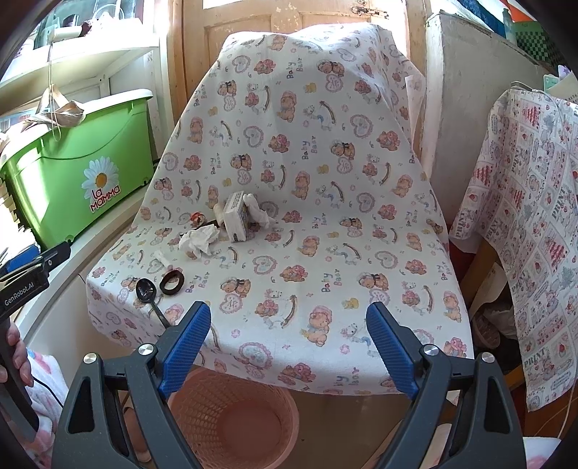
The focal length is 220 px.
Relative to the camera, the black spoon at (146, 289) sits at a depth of 0.238 metres.
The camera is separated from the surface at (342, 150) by 0.311 metres.
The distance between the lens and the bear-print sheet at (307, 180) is 0.350 metres.
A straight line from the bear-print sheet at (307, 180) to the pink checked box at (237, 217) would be 0.130 metres long.
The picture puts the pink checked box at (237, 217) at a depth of 0.302 metres.
